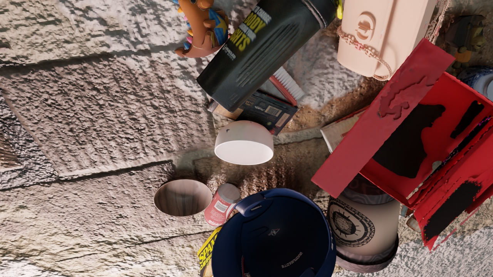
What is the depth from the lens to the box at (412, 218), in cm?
82.1
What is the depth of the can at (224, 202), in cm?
76.5
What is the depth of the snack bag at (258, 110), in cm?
62.4
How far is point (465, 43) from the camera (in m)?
0.55
